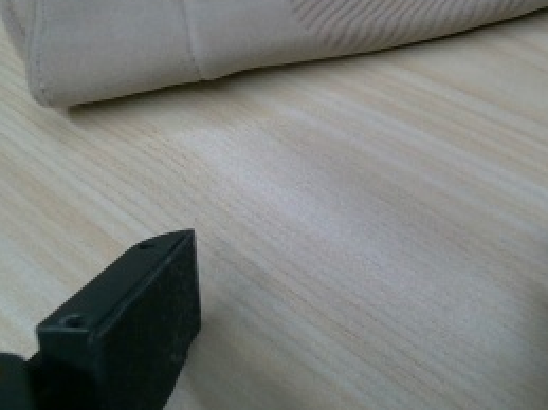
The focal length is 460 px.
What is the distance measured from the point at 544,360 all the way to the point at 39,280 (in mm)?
115

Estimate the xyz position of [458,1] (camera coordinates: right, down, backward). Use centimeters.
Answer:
(5.6, -6.3, -13.6)

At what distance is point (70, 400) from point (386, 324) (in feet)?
0.205

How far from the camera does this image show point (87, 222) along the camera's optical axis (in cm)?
12.0

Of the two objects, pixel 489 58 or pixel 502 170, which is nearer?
pixel 502 170

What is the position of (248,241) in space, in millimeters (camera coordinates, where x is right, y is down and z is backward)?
(-6, 9, -113)

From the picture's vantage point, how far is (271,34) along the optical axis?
13.7 centimetres

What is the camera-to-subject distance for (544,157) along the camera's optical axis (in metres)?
0.116

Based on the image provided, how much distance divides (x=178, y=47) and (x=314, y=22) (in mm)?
40

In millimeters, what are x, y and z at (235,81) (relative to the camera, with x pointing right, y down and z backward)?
(-11, -37, -141)

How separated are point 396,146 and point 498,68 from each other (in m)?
0.045

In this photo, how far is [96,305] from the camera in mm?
65

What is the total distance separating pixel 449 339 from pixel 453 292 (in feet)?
0.036

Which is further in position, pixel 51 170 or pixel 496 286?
pixel 51 170

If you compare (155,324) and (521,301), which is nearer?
(155,324)

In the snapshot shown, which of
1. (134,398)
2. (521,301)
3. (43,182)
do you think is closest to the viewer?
(134,398)

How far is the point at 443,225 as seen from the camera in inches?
4.29

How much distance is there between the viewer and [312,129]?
0.128 metres

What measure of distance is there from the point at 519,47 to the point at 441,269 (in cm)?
8.2

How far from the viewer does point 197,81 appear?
14.2 centimetres

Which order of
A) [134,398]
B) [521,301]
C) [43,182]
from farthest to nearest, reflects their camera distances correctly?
[43,182] → [521,301] → [134,398]

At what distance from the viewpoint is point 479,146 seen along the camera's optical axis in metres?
0.120

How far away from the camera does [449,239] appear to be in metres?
0.107
